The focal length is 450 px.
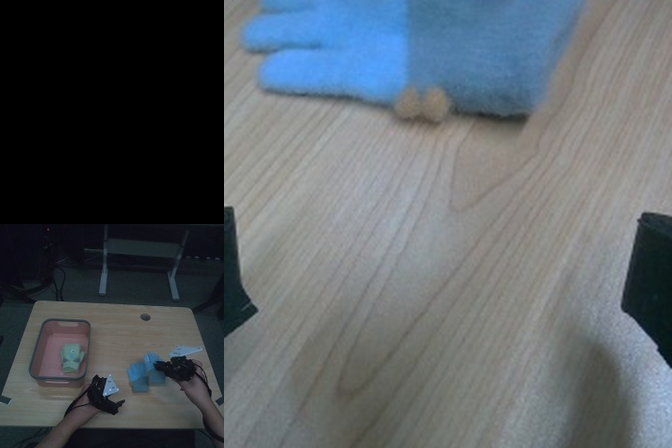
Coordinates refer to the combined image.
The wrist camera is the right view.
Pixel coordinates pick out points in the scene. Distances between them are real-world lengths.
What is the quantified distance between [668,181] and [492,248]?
2.18 inches

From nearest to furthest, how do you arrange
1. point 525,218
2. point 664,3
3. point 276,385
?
1. point 276,385
2. point 525,218
3. point 664,3

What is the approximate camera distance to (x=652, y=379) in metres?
0.108

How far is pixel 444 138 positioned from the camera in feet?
0.481

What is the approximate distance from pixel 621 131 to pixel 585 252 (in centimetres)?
4.6

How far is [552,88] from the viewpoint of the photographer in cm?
15.7

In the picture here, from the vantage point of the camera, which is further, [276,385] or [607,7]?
[607,7]

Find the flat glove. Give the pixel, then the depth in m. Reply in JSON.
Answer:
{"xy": [419, 33], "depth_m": 0.154}

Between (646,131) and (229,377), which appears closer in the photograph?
(229,377)

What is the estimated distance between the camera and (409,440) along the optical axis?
3.95 inches

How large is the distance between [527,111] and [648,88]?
0.045 metres

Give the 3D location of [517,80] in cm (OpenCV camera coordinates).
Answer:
(2.0, -4.3, 13.6)

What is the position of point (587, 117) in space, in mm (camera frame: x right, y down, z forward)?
(44, -35, 150)

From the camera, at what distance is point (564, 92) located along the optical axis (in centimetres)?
15.6

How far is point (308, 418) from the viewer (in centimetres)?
10.2

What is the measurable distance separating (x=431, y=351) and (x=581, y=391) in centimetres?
3.5

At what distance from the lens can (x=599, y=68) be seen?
0.530ft

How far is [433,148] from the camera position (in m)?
0.145
